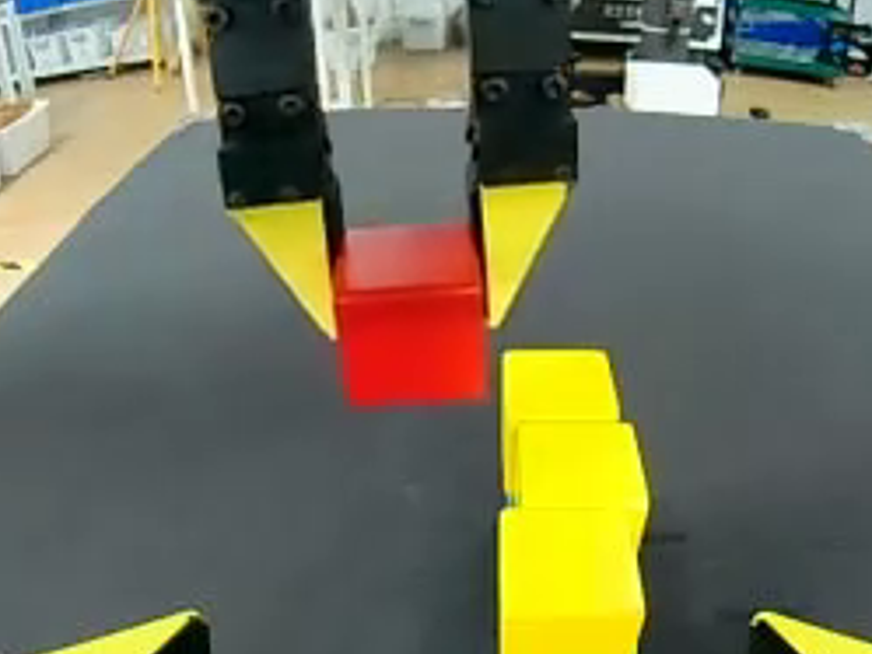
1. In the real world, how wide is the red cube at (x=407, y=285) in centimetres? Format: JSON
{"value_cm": 3.1}
